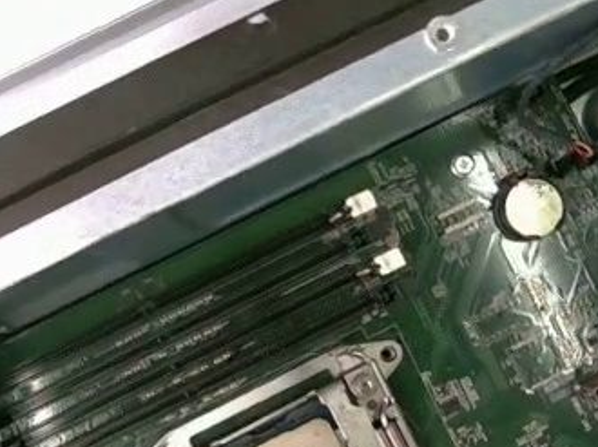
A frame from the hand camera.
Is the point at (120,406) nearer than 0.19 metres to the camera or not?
No.
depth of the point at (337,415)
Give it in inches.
About 9 inches.
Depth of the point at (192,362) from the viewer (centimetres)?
About 24 centimetres.
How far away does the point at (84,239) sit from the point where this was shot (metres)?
About 0.10 metres.
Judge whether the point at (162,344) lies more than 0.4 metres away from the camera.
No.
